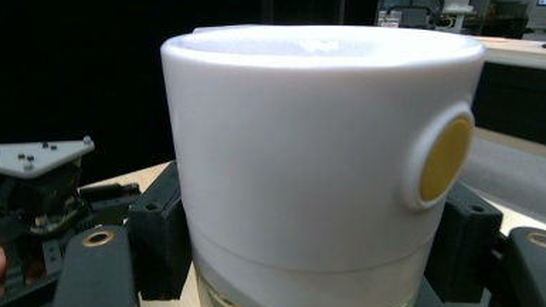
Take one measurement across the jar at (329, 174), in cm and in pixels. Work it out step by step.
Physical size ≈ 5.6 cm
Endpoints: (179, 174), (457, 174)
Apparent size = 457 - 179 = 278 px
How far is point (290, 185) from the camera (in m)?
0.051
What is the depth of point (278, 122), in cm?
4.6
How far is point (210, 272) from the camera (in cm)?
6.9
